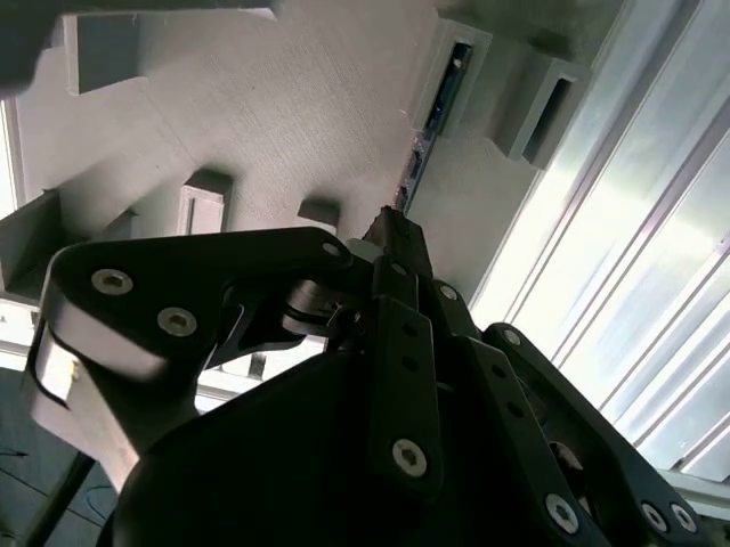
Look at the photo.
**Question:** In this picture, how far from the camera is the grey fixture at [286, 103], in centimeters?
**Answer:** I'd estimate 17.4 cm.

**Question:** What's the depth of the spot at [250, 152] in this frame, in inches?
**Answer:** I'd say 7.3 in.

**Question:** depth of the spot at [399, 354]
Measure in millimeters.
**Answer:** Looks like 87 mm.

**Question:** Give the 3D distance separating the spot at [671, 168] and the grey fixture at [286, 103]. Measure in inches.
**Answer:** My estimate is 6.4 in.

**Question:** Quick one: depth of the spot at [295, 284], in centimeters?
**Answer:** It's 10.8 cm away.

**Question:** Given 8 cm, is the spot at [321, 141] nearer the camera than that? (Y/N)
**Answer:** N

